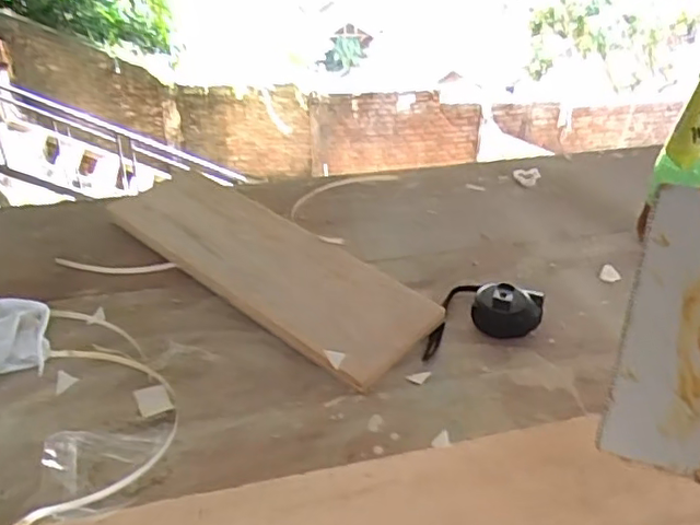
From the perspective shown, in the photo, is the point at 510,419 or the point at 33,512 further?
the point at 510,419

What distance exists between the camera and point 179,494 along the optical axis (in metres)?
0.511

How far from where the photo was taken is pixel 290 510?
0.484 metres

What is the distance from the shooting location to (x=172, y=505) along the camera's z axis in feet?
1.607

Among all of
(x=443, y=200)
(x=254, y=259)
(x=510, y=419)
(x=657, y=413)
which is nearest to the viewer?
(x=657, y=413)

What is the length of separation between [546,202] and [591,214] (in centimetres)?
5.8

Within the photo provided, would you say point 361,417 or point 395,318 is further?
point 395,318

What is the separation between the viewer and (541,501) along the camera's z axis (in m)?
0.488

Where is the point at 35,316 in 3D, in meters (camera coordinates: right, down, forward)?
(-0.318, 0.055, 0.668)

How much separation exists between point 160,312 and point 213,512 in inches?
10.52

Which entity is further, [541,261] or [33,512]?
[541,261]

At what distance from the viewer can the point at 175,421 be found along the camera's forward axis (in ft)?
1.851

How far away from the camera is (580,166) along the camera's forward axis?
0.943 meters

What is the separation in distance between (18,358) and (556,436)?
494mm

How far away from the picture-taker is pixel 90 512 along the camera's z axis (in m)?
0.484

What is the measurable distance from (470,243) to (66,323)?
46.3 cm

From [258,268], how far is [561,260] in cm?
35.0

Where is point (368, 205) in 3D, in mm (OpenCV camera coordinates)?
(23, -74, 855)

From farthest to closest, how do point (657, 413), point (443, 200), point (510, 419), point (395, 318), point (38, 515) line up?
point (443, 200), point (395, 318), point (510, 419), point (38, 515), point (657, 413)

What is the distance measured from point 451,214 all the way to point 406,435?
1.177ft

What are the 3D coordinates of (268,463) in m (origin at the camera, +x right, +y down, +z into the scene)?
(-0.066, 0.163, 0.534)

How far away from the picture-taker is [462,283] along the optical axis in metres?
0.731

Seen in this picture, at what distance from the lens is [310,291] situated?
0.692 metres
